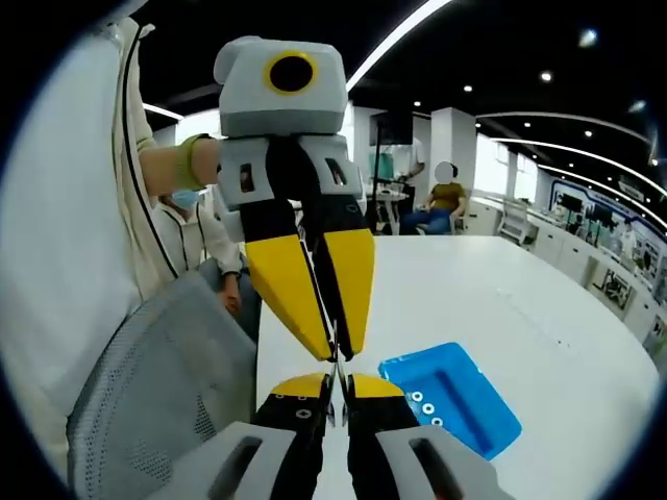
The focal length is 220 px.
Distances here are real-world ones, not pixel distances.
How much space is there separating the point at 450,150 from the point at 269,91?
13.561 feet

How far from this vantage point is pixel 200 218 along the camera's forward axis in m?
0.838

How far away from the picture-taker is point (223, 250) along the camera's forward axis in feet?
2.913

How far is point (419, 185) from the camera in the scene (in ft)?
13.167

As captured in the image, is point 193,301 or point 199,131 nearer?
point 193,301

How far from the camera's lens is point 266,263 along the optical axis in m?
0.077

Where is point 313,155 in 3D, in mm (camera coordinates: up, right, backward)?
(63, -13, -114)

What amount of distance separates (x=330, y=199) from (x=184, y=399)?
0.254 m

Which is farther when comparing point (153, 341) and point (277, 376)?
point (277, 376)

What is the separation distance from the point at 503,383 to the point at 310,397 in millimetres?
337

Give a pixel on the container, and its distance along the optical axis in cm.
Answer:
[468,410], 20.1 cm

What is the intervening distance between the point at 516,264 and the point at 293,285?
91.2 centimetres

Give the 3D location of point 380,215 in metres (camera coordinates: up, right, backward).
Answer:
(0.612, 0.531, -2.541)

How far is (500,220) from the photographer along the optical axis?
92.24 inches

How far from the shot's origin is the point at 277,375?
27.1 centimetres

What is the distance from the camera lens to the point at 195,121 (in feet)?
9.834

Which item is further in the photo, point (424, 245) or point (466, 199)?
point (466, 199)

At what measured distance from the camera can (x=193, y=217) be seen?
0.798 meters

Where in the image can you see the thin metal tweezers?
[335,377]
